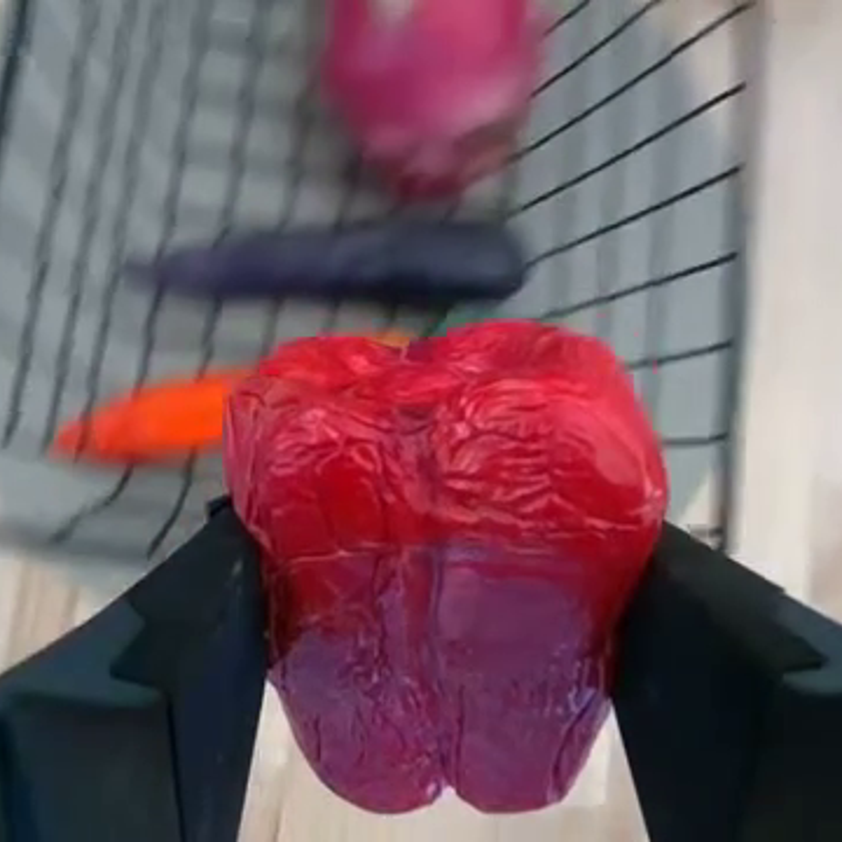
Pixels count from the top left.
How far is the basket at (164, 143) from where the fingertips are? ~27.9 cm.
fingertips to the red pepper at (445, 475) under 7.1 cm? Yes.
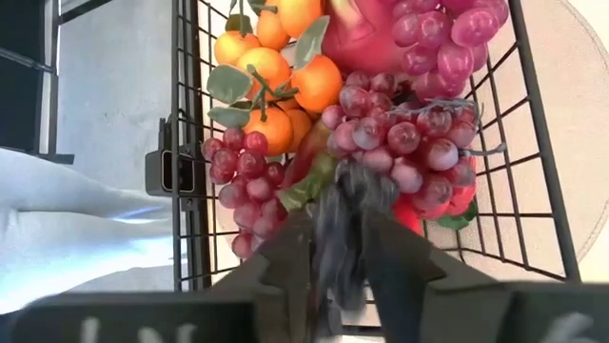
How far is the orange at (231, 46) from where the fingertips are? ~19.7 cm.
